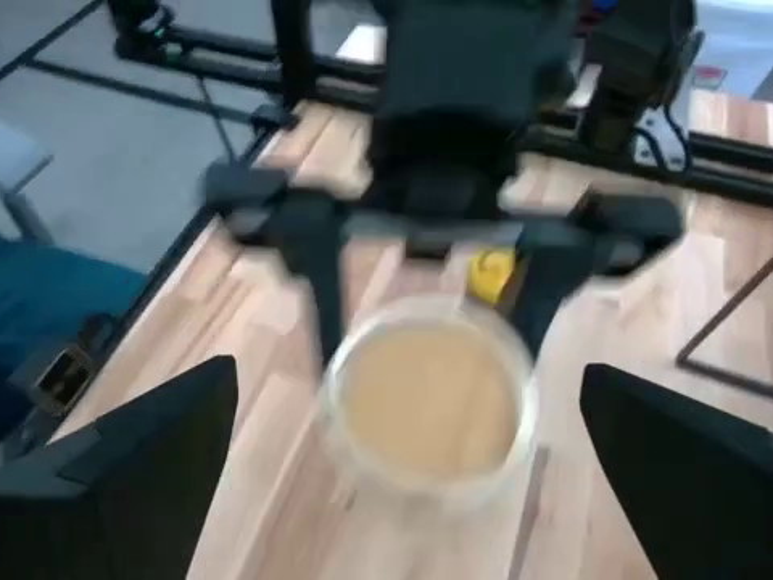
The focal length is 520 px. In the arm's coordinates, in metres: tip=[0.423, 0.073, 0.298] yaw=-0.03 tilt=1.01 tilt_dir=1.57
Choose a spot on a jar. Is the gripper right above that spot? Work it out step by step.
Jar: at (434, 395)
Where the gripper would land: (406, 449)
Offset right in the picture: about 0.009 m
Offset up in the picture: about 0.014 m
Picture right, in the arm's axes = (cos(yaw), sin(yaw)) = (cos(-0.03), sin(-0.03)) = (1.000, -0.030)
Picture up, in the arm's axes = (-sin(yaw), cos(yaw)) = (0.030, 1.000)
Move = offset right * picture right + offset up * picture up = 0.009 * (1.000, -0.030) + 0.014 * (0.030, 1.000) = (0.009, 0.014) m
Goal = tip + move = (0.423, 0.073) + (0.009, 0.014) = (0.432, 0.087) m
Distance to move = sqrt(0.009^2 + 0.014^2) = 0.017 m
Lined up (within 0.02 m)? 0.017 < 0.02, so yes
